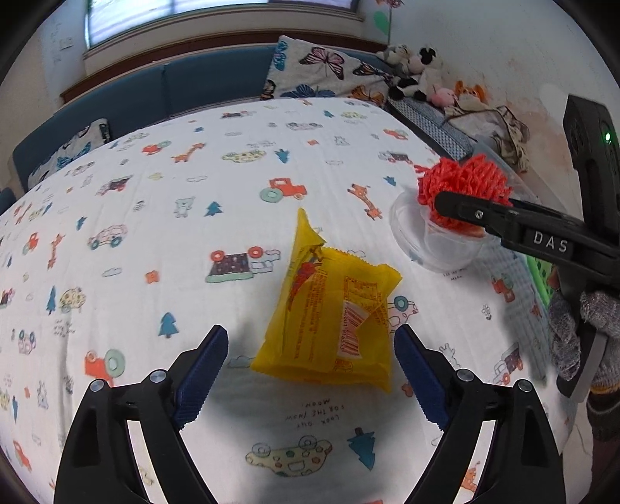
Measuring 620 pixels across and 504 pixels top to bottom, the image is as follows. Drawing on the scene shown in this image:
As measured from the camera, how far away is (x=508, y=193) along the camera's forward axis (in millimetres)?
117

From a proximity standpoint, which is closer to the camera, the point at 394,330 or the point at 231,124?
the point at 394,330

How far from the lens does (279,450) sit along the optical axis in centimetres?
11.0

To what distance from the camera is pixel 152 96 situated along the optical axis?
2.214 ft

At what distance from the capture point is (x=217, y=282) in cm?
16.4

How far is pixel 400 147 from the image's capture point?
1.013 ft

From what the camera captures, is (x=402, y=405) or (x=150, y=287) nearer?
(x=402, y=405)

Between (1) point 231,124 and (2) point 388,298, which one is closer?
(2) point 388,298

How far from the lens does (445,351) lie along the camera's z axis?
0.501ft

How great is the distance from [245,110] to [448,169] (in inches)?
13.05

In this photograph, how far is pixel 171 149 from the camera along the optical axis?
0.253 meters

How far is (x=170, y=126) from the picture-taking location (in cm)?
29.0

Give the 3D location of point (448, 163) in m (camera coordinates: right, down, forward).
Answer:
(0.108, -0.078, 0.151)

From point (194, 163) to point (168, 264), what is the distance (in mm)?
138

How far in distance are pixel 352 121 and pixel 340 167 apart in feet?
0.511

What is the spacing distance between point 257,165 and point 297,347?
20.2 centimetres

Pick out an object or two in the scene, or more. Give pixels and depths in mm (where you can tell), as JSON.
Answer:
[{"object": "yellow snack wrapper", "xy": [329, 310], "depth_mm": 130}, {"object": "cartoon-print cloth", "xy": [155, 233], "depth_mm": 181}, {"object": "clear plastic cup", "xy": [434, 240]}]

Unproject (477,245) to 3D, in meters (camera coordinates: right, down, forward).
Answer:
(0.136, -0.015, 0.158)
